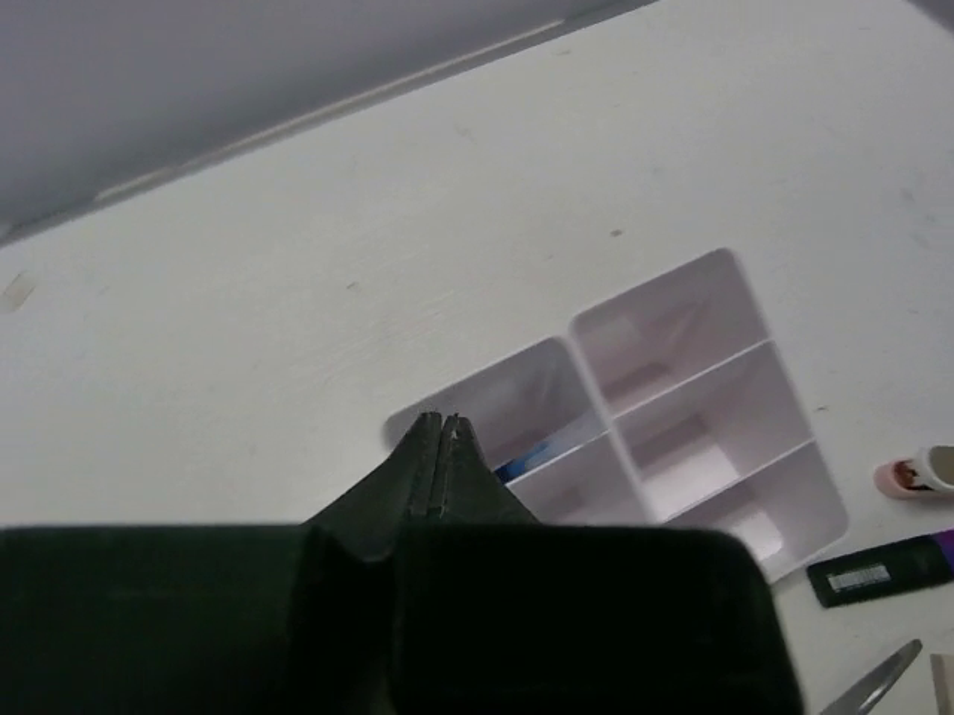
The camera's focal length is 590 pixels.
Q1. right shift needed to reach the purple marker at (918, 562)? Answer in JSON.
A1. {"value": true}

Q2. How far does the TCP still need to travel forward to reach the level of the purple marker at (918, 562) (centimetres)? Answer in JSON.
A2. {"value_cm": 4.3}

